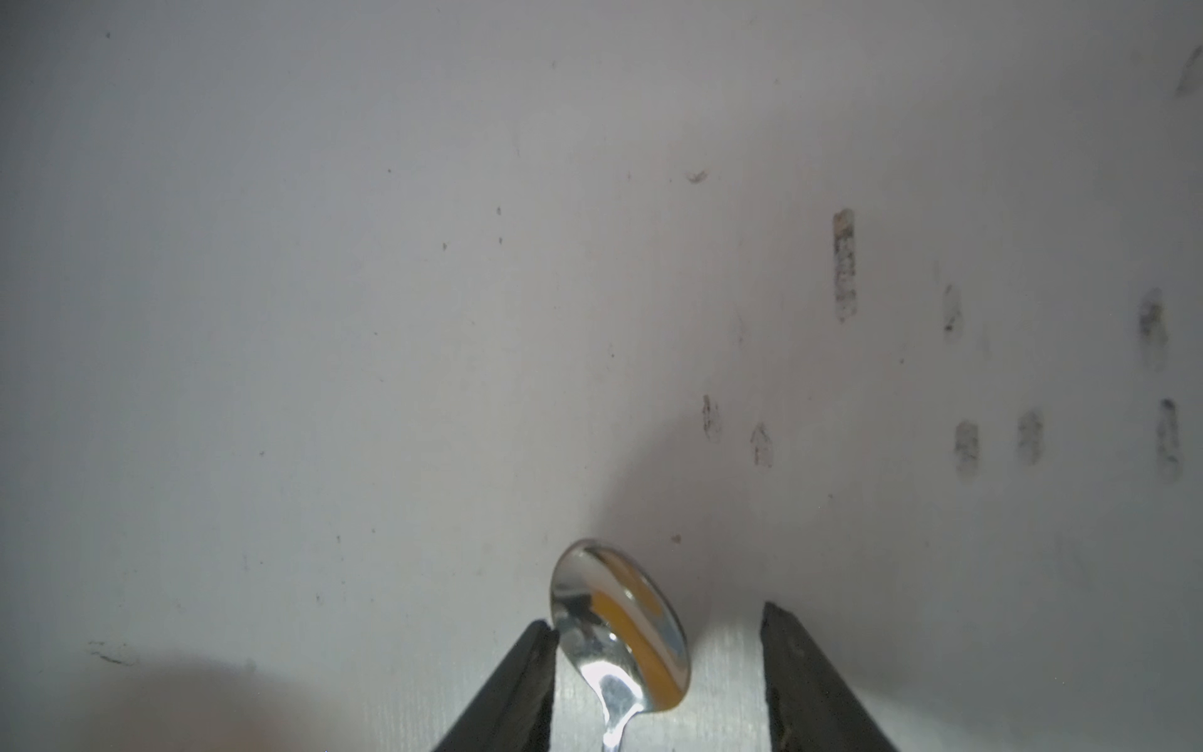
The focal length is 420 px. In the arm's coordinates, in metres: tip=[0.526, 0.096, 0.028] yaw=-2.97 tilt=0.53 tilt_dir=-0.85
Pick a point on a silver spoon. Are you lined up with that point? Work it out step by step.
Silver spoon: pixel (619, 611)
Where the gripper would land: (646, 626)
Error right in the image: about -0.007 m
Error up in the image: about 0.002 m
Image right, in the arm's axes = (cos(yaw), sin(yaw)) = (cos(-2.97), sin(-2.97)) = (-0.985, -0.171)
Image up, in the arm's axes = (-sin(yaw), cos(yaw)) = (0.171, -0.985)
Move = error right * image right + error up * image up = -0.007 * (-0.985, -0.171) + 0.002 * (0.171, -0.985) = (0.007, -0.001) m
Goal = tip + move = (0.526, 0.096) + (0.007, -0.001) = (0.533, 0.095) m
Distance to move = sqrt(0.007^2 + (-0.001)^2) = 0.007 m
Lined up (within 0.02 m)? 0.007 < 0.02, so yes
